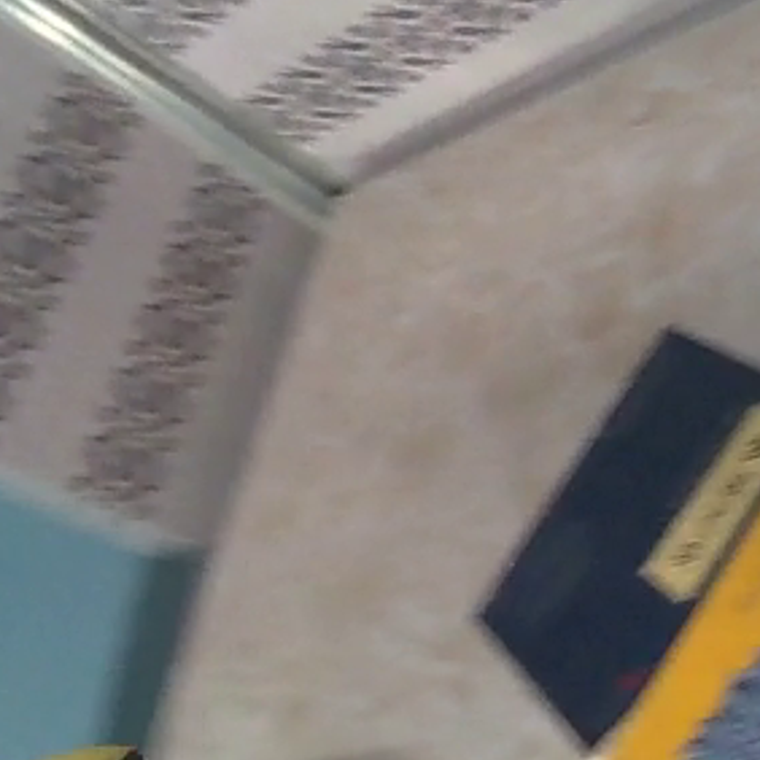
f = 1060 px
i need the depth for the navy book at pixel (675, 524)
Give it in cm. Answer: Approx. 48.1 cm
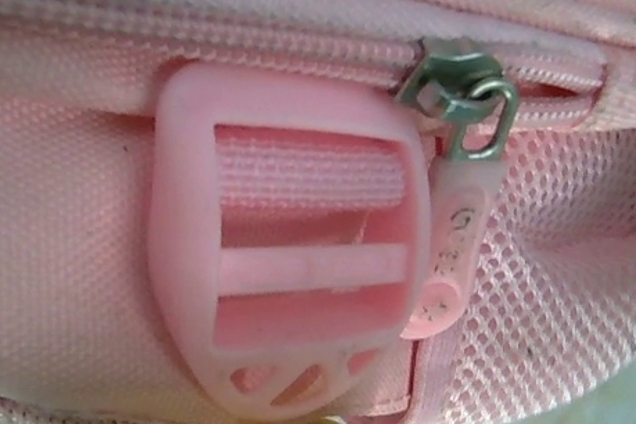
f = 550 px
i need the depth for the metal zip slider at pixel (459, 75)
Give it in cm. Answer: Approx. 6.7 cm
